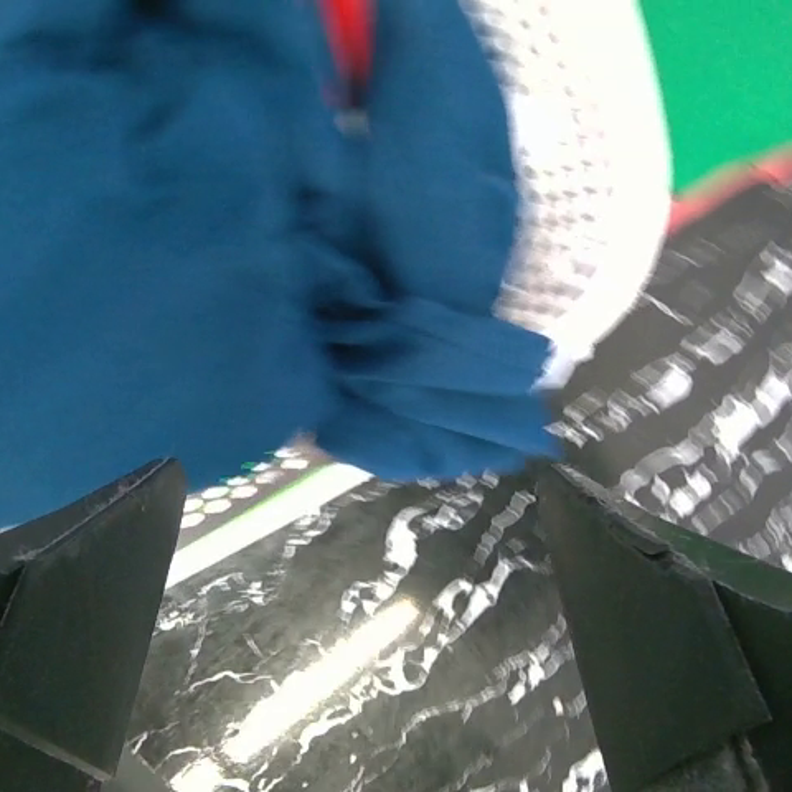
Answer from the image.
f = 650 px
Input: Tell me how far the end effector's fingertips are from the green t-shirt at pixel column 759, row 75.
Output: About 32.1 centimeters from the green t-shirt.
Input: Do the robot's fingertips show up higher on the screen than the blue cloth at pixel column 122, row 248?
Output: No.
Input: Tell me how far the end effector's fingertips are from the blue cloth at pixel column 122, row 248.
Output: About 12.7 centimeters from the blue cloth.
